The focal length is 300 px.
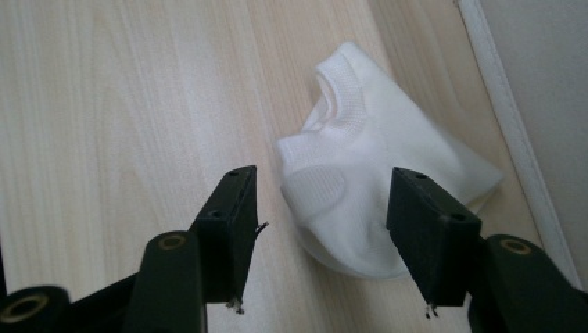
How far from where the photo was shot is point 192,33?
0.500ft

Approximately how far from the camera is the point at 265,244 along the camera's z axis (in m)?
0.136

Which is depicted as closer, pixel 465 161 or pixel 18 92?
pixel 465 161

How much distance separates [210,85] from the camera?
0.485 feet

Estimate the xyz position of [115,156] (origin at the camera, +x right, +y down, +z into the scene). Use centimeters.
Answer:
(-8.7, -0.5, 14.7)

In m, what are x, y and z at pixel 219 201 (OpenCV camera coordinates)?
(-0.019, 0.009, 0.076)

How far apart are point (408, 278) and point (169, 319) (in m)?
0.110

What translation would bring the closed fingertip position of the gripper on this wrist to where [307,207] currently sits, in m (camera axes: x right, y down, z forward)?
(-0.004, 0.009, 0.005)

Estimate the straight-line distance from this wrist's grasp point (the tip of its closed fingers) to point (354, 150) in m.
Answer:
0.019

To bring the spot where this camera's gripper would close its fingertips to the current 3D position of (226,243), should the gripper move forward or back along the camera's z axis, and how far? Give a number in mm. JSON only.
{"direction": "back", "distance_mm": 44}

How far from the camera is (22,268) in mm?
144

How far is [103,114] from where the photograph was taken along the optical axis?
151 millimetres

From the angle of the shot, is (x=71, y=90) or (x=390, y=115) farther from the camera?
(x=71, y=90)

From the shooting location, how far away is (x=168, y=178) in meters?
0.144

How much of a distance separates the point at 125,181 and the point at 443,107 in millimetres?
154

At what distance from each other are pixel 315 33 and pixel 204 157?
81mm

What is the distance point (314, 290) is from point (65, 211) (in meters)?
0.125

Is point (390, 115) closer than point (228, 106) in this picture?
Yes

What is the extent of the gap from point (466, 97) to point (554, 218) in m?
0.061

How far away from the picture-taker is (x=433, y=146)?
0.110 metres

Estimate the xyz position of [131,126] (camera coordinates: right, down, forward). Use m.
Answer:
(-0.081, -0.020, 0.149)

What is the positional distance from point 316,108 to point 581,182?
0.337 ft

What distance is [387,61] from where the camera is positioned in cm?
14.2

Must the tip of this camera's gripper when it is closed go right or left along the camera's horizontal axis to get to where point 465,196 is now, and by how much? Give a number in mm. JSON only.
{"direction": "right", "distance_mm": 56}

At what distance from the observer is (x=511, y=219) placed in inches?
5.07
